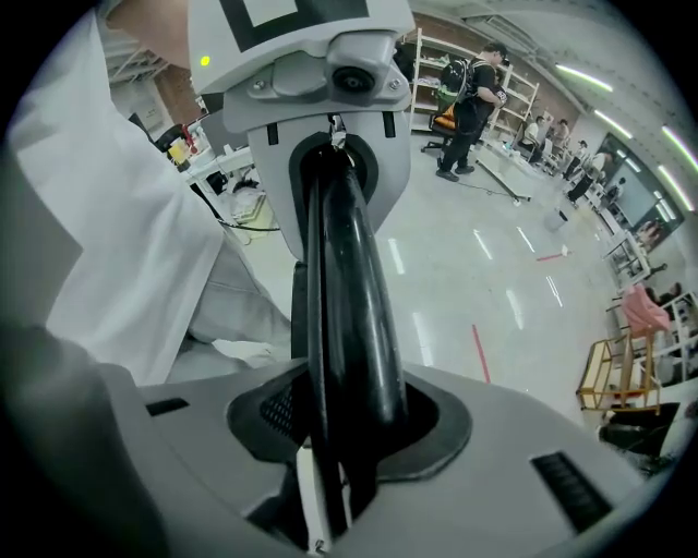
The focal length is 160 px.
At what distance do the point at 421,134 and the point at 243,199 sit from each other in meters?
3.388

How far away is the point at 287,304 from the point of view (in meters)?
1.080

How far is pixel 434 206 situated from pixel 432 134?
2.536 metres

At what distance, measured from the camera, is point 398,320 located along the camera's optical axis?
1009mm

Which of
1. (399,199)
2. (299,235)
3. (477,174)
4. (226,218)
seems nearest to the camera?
(299,235)

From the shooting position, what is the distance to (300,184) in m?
0.098

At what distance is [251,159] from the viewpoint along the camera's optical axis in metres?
0.757

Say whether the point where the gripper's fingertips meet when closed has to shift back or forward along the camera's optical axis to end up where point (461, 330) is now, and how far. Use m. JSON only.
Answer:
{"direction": "forward", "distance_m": 0.845}

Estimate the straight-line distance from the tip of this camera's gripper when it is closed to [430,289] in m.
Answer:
1.130

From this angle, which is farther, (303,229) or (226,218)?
(226,218)

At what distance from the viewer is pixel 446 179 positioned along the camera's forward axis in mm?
1706

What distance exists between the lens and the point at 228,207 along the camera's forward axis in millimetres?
1075

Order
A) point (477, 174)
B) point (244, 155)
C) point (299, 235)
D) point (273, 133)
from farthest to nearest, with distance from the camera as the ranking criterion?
point (477, 174) > point (244, 155) > point (299, 235) > point (273, 133)

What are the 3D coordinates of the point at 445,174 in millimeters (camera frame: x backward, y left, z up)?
(-1676, -1136, 1247)

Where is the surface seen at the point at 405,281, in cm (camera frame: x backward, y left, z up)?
(-112.7, -36.8, -3.7)

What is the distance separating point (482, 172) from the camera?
72.27 inches

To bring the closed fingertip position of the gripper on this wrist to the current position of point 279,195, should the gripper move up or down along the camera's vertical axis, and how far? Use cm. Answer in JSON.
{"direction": "up", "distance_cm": 10.8}

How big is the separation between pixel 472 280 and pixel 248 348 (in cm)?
169.2

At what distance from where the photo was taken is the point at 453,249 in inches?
48.64

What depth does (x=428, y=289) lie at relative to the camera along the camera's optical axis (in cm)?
109.3

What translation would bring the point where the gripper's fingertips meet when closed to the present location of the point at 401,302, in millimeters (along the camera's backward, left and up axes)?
(-954, -333, -120)

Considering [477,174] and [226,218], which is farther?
[477,174]

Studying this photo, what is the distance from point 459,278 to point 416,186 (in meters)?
1.131

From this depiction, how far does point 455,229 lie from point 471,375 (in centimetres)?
118.9

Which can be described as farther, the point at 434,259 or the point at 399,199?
the point at 399,199

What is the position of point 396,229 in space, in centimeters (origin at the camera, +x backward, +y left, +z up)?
(-134.3, -37.0, 40.0)

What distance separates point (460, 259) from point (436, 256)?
8.34 inches
